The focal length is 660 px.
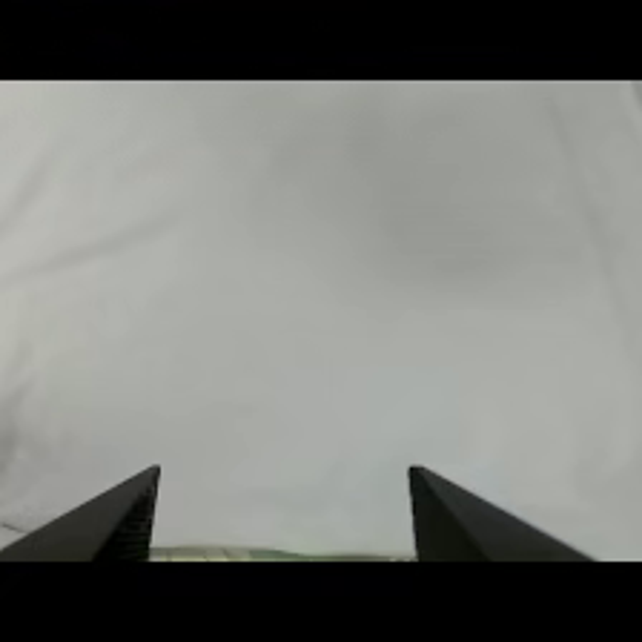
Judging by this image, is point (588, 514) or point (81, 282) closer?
point (588, 514)

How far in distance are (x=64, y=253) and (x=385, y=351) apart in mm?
196

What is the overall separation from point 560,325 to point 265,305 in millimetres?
124

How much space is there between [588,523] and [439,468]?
0.055 metres

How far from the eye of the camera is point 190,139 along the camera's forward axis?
29.1 centimetres

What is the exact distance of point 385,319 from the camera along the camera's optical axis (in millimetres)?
259

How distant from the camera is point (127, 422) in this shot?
0.368m

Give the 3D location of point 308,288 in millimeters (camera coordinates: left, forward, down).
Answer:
(-12, 277, -29)

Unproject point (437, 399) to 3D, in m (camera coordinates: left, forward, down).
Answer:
(-0.061, 0.254, 0.017)

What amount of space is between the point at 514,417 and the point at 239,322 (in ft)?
0.421

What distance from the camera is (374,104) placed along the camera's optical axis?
23.9cm

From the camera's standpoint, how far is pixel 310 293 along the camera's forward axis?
276mm

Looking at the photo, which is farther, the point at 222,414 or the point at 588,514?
the point at 222,414

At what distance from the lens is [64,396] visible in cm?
39.4

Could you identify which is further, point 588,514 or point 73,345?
point 73,345

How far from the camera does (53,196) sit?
0.354 metres

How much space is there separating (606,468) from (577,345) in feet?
0.144

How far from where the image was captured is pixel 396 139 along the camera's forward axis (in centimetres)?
23.8

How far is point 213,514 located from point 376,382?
5.04 inches

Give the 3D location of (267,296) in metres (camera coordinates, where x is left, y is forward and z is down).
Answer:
(0.005, 0.290, -0.027)

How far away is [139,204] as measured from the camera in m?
0.319
